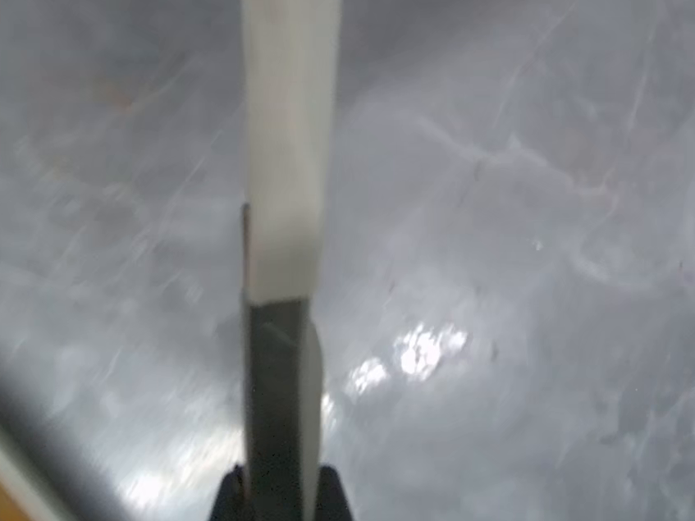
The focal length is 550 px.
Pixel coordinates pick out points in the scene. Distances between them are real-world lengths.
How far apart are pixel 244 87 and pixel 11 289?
0.090 m

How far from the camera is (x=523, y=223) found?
0.565 feet

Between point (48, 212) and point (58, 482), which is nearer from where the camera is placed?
point (48, 212)

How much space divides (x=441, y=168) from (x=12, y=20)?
12.6cm

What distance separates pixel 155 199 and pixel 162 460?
0.080 meters

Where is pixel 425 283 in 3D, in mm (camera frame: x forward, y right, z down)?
(174, 22, 5)

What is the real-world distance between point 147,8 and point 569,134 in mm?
123

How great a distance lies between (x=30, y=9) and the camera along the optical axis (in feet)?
0.435

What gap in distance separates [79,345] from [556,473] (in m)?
0.157

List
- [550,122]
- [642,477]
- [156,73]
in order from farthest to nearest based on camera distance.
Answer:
[642,477], [550,122], [156,73]

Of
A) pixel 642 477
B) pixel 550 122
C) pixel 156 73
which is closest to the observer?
pixel 156 73

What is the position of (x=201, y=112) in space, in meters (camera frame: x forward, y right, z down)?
(0.148, -0.041, -0.039)

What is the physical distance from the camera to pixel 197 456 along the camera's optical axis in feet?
0.592

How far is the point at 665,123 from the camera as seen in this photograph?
16.9cm

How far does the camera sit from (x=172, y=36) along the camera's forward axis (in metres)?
0.141

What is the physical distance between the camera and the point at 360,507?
0.194 m

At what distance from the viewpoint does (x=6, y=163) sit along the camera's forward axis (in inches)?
5.66

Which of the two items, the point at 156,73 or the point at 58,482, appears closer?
the point at 156,73

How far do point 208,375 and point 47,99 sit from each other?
90 millimetres

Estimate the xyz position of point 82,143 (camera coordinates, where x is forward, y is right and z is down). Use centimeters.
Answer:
(14.5, -7.5, -3.1)

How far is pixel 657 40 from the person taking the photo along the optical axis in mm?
161

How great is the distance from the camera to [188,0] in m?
0.138

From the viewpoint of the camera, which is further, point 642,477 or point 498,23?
point 642,477
